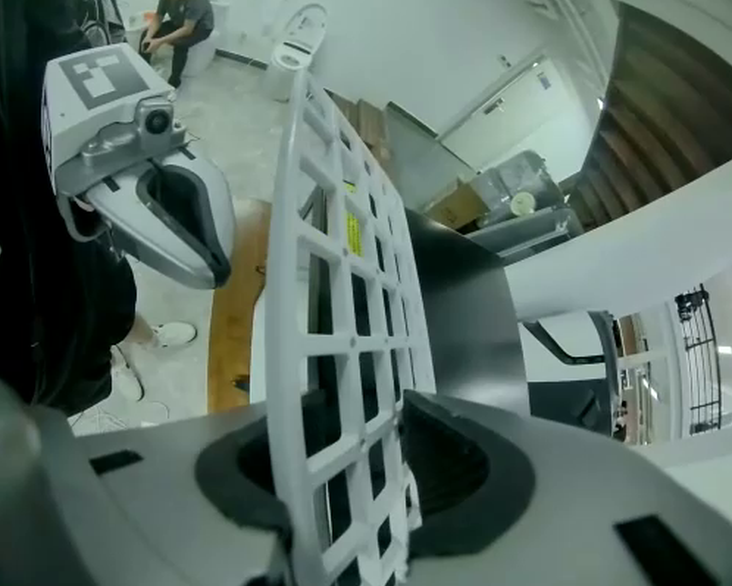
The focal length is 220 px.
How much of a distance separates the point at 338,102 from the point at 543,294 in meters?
3.247

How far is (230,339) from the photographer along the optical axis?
0.524 metres

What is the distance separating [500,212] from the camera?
1.917 m

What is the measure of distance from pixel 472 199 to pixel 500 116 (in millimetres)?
2063

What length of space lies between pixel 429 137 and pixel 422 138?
0.232 metres

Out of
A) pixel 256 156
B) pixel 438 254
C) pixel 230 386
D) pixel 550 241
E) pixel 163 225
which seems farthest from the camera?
pixel 256 156

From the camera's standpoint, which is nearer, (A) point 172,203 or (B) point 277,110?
(A) point 172,203

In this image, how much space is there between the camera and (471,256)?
299 mm

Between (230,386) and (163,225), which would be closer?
(163,225)

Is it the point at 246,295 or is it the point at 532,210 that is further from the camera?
the point at 532,210

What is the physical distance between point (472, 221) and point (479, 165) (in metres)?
2.252

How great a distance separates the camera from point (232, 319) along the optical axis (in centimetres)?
54.4

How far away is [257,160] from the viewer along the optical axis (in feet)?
5.255

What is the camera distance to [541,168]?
1532 mm

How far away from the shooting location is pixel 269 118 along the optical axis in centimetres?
177.0

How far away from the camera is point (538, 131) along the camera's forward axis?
2455 mm

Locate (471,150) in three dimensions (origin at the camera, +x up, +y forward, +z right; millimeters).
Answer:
(2377, 3131, 1770)

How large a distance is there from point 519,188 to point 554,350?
1599 mm

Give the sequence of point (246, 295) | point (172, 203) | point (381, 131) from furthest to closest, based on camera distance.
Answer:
point (381, 131) > point (246, 295) > point (172, 203)

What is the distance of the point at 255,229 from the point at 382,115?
10.147 ft

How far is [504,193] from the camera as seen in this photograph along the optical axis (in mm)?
1868

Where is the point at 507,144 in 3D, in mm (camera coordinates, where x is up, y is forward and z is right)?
(2399, 2843, 2321)

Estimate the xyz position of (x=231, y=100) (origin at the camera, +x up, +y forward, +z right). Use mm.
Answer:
(1966, 1613, -1378)
